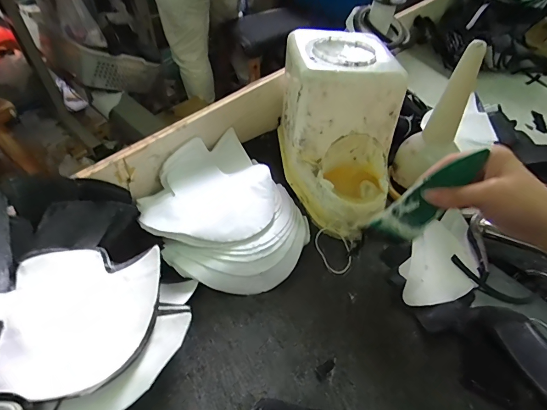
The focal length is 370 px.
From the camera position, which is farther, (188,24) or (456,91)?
(188,24)

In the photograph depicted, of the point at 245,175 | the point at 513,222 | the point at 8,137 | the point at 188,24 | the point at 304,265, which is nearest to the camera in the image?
the point at 513,222

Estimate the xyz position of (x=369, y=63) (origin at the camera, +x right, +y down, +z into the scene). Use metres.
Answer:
(0.121, -0.178, 0.455)

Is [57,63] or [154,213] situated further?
[57,63]

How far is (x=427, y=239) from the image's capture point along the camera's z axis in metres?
0.45

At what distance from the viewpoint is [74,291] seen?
0.35 metres

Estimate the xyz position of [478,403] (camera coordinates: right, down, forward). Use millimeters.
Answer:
(194, 188, 338)

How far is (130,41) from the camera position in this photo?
149.7 cm

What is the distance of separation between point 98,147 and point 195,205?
1.33 meters

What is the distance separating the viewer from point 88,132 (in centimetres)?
164.0

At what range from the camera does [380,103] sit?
0.44m

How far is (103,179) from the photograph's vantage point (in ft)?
1.39

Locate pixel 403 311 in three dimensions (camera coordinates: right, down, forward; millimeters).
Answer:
(142, 116, 393)

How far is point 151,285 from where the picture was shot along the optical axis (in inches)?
14.03

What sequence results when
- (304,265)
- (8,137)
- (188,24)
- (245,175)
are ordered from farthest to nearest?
1. (188,24)
2. (8,137)
3. (245,175)
4. (304,265)

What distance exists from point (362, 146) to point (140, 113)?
3.862ft

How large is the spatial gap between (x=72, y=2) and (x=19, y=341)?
1.27 meters

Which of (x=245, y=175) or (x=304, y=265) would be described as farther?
(x=245, y=175)

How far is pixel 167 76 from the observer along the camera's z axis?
6.353 ft

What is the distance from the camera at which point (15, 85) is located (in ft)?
4.94

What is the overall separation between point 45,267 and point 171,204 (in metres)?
0.14

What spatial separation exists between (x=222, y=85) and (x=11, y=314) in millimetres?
1637

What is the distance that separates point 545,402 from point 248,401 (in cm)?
27.7
